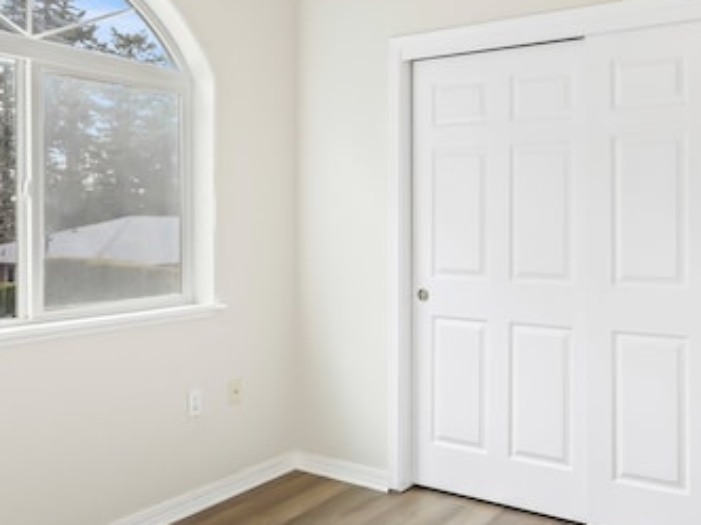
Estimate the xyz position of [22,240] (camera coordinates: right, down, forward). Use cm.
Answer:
(-122, -9, 291)

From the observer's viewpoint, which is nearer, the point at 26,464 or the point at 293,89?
the point at 26,464

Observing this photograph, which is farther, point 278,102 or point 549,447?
point 278,102

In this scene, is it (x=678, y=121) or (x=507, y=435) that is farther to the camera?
(x=507, y=435)

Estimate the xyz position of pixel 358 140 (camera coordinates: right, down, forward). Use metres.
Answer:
(0.05, -0.61, 3.64)

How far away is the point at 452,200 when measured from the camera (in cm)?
343

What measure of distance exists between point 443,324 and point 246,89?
1485 millimetres

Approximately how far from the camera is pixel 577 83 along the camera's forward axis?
3.01 metres

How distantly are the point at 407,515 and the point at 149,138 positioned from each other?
201 cm

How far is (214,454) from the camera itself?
3545 millimetres

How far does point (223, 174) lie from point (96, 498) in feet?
4.78

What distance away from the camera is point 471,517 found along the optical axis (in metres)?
3.25

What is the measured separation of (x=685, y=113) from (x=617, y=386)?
1.13 meters

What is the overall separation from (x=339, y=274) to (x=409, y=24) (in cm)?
128

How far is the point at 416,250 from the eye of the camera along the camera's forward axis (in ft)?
11.8

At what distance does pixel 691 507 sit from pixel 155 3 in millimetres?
3040

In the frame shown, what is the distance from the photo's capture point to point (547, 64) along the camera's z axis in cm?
310

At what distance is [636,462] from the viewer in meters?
2.94

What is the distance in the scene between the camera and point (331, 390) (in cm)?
383

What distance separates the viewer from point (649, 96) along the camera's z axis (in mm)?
2806

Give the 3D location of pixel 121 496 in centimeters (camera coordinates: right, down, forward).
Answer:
(-91, 93, 316)
